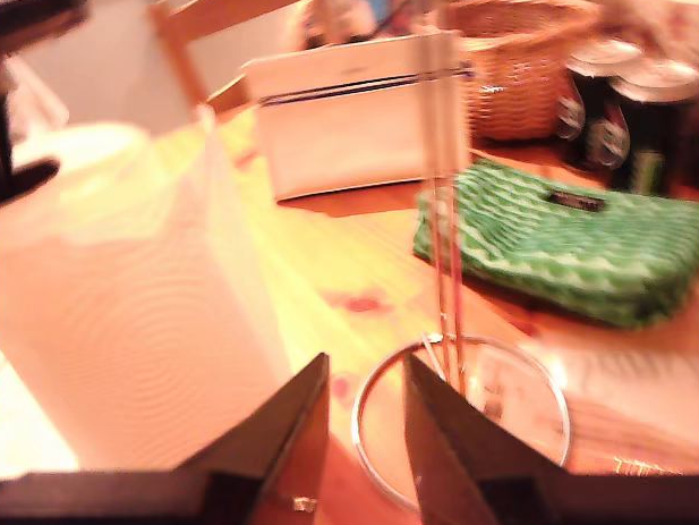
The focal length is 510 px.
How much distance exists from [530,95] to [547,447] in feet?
1.23

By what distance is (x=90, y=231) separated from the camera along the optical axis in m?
0.18

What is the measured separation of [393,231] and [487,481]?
1.427 ft

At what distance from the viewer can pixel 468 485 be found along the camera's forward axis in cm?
7.8

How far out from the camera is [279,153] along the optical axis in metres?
0.54

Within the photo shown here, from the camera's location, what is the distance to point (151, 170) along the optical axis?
20.2 centimetres

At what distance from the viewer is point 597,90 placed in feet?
1.51

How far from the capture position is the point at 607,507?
52 mm

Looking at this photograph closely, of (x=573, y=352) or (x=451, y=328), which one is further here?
(x=451, y=328)

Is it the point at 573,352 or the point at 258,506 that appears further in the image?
the point at 573,352

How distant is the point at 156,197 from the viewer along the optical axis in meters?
0.20

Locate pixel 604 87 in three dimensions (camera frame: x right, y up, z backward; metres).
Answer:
(0.227, 0.155, -0.455)

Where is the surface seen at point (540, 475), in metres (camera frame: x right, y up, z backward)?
(0.027, -0.030, -0.073)

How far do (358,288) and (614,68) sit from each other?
0.30 m

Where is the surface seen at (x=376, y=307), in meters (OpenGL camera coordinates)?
(0.023, -0.038, -0.424)

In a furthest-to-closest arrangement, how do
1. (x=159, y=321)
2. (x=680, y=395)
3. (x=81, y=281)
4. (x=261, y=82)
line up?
(x=261, y=82) > (x=680, y=395) > (x=159, y=321) > (x=81, y=281)

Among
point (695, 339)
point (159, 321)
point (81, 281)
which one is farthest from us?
point (695, 339)

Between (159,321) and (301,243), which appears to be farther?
(301,243)

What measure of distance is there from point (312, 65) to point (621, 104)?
0.28m

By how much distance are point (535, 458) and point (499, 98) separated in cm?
52.3

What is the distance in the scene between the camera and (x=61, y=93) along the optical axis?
56.56 inches

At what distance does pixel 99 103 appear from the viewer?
1470mm

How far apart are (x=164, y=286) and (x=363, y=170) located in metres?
0.37
